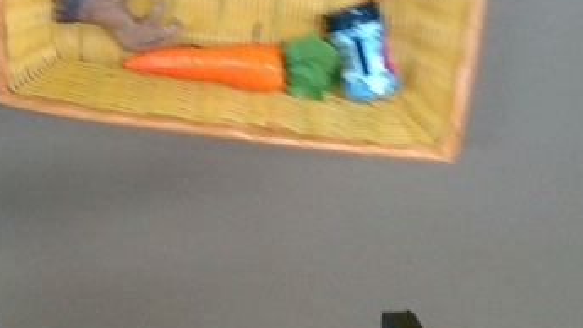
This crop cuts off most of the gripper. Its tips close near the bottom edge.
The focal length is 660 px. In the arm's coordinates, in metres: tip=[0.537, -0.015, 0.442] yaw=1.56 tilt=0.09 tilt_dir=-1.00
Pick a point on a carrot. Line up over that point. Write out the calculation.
Carrot: pixel (252, 66)
Where the gripper would land: (252, 78)
Gap right in the image ≈ 0.001 m
Gap up in the image ≈ 0.010 m
Image right, in the arm's axes = (cos(yaw), sin(yaw)) = (cos(1.56), sin(1.56)) = (0.011, 1.000)
Image up, in the arm's axes = (-sin(yaw), cos(yaw)) = (-1.000, 0.011)
Move = gap right × image right + gap up × image up = 0.001 × (0.011, 1.000) + 0.010 × (-1.000, 0.011) = (-0.010, 0.001) m
New position = tip + move = (0.537, -0.015) + (-0.010, 0.001) = (0.527, -0.014) m
Length of the move = √((-0.010)² + 0.001²) = 0.010 m
Lined up already (within 0.02 m)? 0.010 < 0.02, so yes
